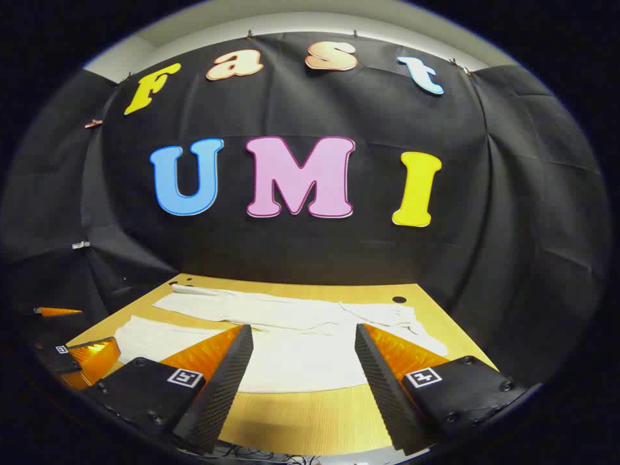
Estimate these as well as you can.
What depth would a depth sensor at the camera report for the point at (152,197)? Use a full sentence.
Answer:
In camera coordinates, the point at (152,197) has a depth of 23.2 in.
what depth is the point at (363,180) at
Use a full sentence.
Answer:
The range from the camera to the point at (363,180) is 25.0 in.
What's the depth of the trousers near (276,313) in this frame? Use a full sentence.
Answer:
The trousers near (276,313) has a depth from the camera of 22.0 in.
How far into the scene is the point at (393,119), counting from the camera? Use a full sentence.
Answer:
Relative to the camera, the point at (393,119) sits at a depth of 22.4 in.
